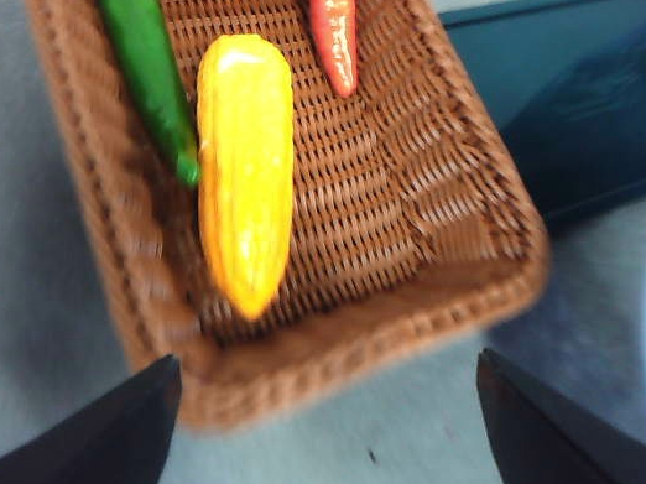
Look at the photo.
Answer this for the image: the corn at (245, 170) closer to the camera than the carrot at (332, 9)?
Yes.
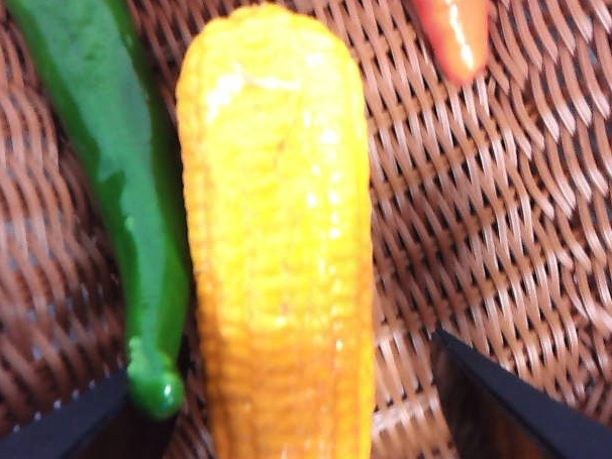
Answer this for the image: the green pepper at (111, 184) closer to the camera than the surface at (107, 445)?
No.
